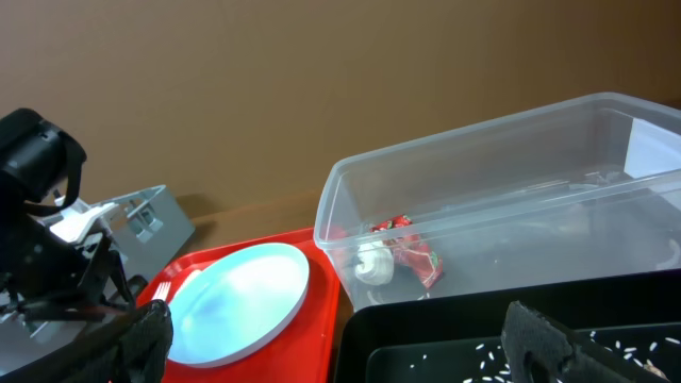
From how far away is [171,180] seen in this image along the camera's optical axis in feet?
2.23

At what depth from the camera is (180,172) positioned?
668mm

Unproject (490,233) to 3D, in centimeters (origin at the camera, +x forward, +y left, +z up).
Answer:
(25.2, -11.2, -3.2)

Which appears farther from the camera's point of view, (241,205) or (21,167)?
(241,205)

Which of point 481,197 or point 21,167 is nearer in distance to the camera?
point 21,167

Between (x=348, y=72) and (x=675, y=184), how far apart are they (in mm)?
420

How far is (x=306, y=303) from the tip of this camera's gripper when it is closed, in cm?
29.9

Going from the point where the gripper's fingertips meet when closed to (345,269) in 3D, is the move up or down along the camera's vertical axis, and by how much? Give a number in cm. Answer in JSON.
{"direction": "down", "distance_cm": 3.4}

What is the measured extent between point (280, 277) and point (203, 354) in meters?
0.12

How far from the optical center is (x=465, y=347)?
0.27 m

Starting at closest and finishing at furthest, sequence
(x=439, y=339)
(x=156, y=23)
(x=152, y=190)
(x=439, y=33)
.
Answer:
1. (x=439, y=339)
2. (x=439, y=33)
3. (x=156, y=23)
4. (x=152, y=190)

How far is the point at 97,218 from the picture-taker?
38.7cm

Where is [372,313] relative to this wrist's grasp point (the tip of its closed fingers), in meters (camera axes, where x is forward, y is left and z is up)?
(0.189, -0.030, -0.066)

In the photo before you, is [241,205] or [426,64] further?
[241,205]

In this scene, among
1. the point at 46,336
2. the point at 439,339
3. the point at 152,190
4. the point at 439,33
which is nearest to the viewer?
the point at 439,339

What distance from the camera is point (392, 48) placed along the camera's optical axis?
52.0cm

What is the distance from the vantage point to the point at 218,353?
34.8cm

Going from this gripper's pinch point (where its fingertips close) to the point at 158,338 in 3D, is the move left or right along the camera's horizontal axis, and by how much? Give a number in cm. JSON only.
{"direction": "left", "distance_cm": 4.6}

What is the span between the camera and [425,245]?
0.870 feet

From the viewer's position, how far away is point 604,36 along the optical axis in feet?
1.58

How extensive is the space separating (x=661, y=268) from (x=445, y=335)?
0.17 metres

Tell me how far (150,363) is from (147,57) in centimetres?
61.6

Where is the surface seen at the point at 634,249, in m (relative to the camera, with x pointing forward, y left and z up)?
(0.251, -0.218, -0.043)

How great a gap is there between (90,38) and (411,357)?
2.209 feet

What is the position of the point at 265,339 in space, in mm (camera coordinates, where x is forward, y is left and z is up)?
(335, 70, -146)

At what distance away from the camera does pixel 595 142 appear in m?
0.38

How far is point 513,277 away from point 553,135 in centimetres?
20.2
